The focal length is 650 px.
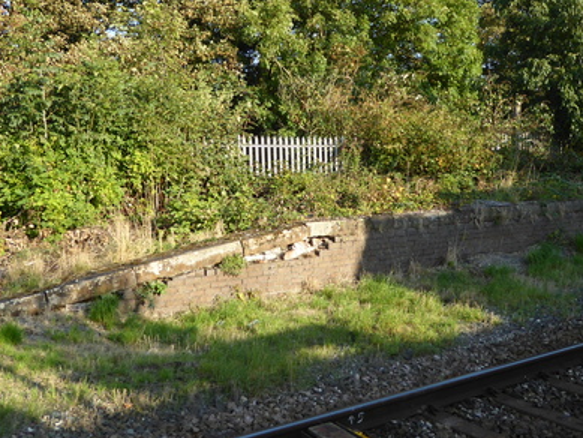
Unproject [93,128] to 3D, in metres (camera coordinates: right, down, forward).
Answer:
(-2.81, -1.29, 9.10)

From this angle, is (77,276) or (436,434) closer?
(436,434)

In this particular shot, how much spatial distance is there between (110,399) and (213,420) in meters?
0.89

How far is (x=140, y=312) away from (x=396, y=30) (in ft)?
47.6

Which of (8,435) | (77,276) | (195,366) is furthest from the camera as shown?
(77,276)

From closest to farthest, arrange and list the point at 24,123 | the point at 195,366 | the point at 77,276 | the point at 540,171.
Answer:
the point at 195,366 < the point at 77,276 < the point at 24,123 < the point at 540,171

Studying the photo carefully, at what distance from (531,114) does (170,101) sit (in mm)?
9879

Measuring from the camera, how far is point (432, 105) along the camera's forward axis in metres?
13.6

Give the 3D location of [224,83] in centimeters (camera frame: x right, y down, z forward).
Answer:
(-160, -322, 1528)

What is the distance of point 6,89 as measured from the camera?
8988mm

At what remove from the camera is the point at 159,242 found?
8.53m

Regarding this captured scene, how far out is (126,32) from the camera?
14401mm

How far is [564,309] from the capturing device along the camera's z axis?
8.00m

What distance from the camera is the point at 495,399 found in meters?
5.09

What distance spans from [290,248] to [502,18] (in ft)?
38.9

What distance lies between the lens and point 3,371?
5.44 meters

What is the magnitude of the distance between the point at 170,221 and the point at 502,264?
202 inches

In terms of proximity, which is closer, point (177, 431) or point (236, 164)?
point (177, 431)

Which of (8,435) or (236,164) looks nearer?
(8,435)

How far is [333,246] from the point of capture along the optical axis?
9.04 meters

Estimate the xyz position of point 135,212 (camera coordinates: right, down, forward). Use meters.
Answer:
(-2.22, -0.10, 9.24)

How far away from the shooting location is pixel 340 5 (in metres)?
18.6

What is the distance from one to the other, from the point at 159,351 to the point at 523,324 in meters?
4.01
